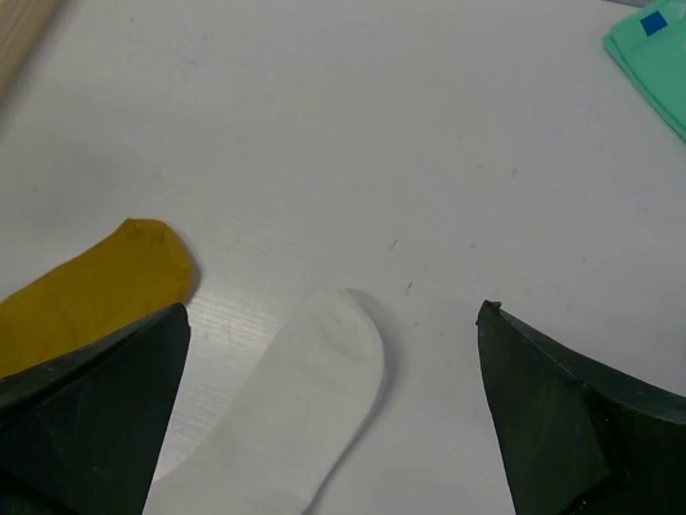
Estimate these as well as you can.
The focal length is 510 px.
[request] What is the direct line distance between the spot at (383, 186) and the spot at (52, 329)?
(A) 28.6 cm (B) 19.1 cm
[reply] A
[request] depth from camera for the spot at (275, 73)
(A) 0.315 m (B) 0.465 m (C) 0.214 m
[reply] B
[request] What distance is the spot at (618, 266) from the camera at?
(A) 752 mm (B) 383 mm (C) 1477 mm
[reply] B
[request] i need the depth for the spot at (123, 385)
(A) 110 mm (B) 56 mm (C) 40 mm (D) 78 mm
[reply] A
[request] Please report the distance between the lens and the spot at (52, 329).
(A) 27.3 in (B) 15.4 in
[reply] B
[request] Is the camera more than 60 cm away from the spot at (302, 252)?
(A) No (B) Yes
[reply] A
